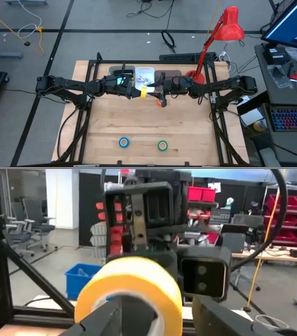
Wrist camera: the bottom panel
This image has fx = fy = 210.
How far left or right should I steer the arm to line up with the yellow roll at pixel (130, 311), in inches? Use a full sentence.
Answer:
The lateral move that lines the hand up with the yellow roll at pixel (130, 311) is 0.6 in to the left.
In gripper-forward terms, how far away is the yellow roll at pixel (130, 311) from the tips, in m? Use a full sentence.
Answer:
The remaining forward travel before the fingers are even with the yellow roll at pixel (130, 311) is 0.016 m.
